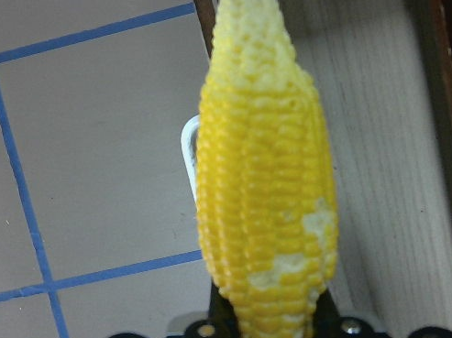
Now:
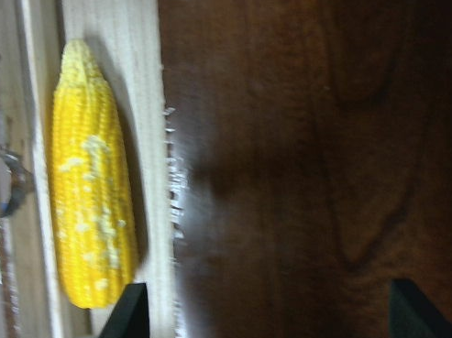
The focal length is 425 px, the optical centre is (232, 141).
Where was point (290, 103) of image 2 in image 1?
out of view
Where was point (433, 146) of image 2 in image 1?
out of view
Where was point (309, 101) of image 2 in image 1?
out of view
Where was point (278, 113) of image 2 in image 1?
out of view
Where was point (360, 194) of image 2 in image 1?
out of view
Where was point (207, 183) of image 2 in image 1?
out of view
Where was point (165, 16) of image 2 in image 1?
out of view
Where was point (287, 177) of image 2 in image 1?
out of view
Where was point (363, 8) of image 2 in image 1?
out of view
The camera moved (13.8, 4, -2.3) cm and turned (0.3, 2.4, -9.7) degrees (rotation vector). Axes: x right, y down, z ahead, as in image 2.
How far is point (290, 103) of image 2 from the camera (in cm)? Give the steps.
Same point in image 1: out of view, so can't triangulate
Estimated depth ≈ 22.7 cm
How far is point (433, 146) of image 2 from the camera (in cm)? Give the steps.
Same point in image 1: out of view, so can't triangulate
Estimated depth ≈ 22.7 cm
